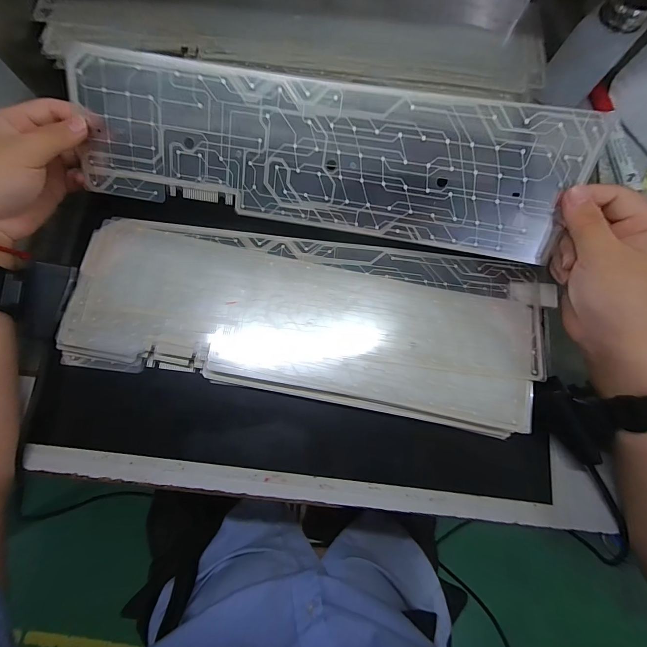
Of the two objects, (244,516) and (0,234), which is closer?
(0,234)

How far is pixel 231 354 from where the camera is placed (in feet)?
0.954

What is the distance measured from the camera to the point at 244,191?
29.6 cm

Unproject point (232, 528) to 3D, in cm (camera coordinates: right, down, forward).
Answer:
(-12.2, 27.2, 44.0)

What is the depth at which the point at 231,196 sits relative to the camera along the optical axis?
298 mm

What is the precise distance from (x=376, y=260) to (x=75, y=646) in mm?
679

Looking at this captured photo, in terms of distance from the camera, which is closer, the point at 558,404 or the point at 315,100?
the point at 315,100

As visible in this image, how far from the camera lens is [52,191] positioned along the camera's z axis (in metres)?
0.307

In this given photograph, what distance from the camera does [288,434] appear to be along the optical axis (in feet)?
0.996

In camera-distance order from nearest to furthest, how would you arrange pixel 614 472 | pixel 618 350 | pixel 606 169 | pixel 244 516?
1. pixel 618 350
2. pixel 614 472
3. pixel 606 169
4. pixel 244 516

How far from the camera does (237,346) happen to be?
29.2 cm

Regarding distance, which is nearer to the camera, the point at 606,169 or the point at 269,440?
the point at 269,440

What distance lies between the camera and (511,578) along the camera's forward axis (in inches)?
41.61

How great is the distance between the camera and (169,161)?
28.6 cm

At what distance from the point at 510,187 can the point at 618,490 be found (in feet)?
0.893

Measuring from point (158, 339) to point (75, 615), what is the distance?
74.6 centimetres

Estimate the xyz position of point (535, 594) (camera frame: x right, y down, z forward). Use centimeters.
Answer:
(61.1, 78.4, 99.8)

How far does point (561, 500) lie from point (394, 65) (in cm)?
41.3

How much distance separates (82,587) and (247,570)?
0.546 meters

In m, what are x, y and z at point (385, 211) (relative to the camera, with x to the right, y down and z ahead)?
(0.053, -0.099, 0.294)

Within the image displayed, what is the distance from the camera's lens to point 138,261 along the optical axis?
1.004 feet

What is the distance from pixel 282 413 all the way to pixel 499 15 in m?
0.462

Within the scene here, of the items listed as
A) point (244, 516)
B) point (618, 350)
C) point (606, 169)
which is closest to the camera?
point (618, 350)
